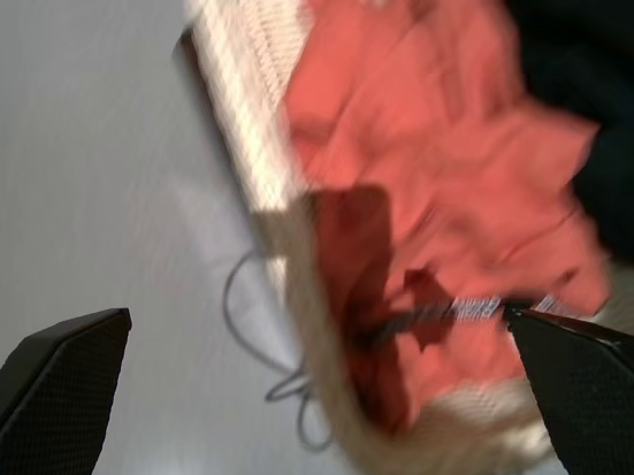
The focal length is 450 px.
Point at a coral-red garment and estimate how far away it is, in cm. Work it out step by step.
Position in the image: (440, 169)
Endpoints: (317, 222), (581, 164)
Apparent size = sqrt((581 - 317)**2 + (222 - 164)**2) = 270 px
Real size ~ 13.6 cm
Distance from the camera = focal length * real size / apparent size = 450 * 13.6 / 270 = 22.7 cm
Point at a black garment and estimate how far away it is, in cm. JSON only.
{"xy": [580, 45], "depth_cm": 22.7}
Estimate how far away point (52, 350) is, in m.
0.084
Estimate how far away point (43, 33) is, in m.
0.662
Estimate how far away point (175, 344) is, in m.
0.640
